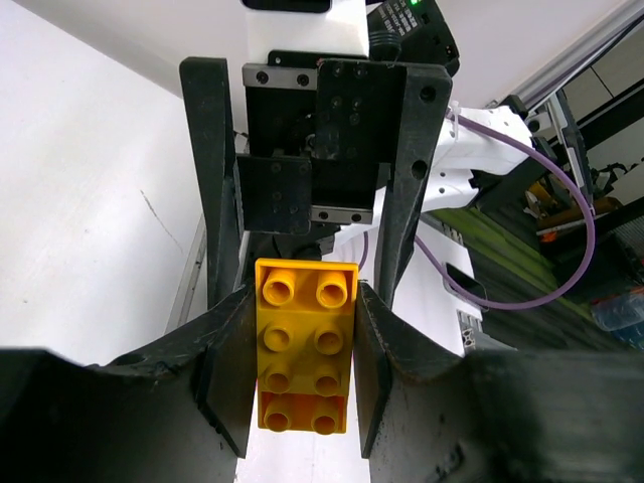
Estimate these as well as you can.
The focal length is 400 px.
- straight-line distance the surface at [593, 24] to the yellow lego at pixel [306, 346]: 72cm
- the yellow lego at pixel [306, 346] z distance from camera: 13cm
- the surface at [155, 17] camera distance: 59cm
